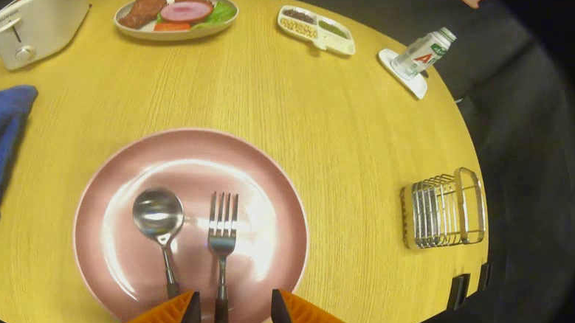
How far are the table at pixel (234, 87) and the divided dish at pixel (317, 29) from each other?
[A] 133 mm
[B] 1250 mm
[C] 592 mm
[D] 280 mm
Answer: [D]
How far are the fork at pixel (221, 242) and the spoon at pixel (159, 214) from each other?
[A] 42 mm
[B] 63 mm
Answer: [B]
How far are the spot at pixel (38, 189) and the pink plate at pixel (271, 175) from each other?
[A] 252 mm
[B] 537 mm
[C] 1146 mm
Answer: [A]
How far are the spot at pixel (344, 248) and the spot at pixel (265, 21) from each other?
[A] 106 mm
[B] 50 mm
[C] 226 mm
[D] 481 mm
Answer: [D]
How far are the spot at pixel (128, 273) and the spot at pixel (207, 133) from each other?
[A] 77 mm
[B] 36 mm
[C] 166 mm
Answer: [C]
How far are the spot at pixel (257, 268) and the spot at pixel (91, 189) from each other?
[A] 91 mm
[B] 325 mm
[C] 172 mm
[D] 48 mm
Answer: [C]
